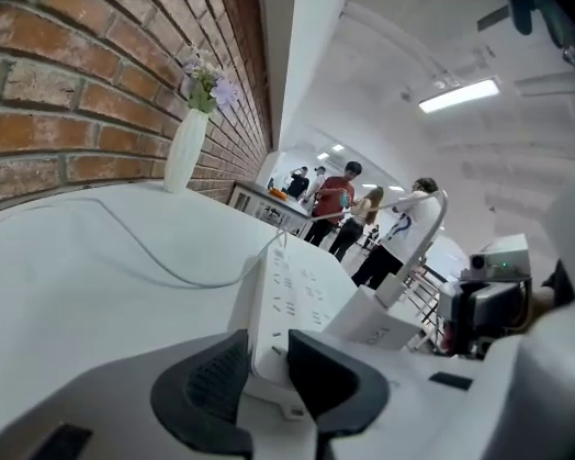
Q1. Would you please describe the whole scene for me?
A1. A black two-fingered gripper reaches toward a white power strip on a white table, with a vase of flowers standing beside a brick wall. Several people are standing farther back in a bright room with a white ceiling. Some robotic-looking equipment is visible on the right side.

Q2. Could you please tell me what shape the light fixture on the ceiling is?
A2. The ceiling light is a long, narrow rectangle.

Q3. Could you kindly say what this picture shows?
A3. The picture shows a gripper's view of a white table with a power strip and a flower vase next to a brick wall, with people standing in the background.

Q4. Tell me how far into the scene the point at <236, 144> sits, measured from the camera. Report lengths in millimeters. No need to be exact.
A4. 1003 mm

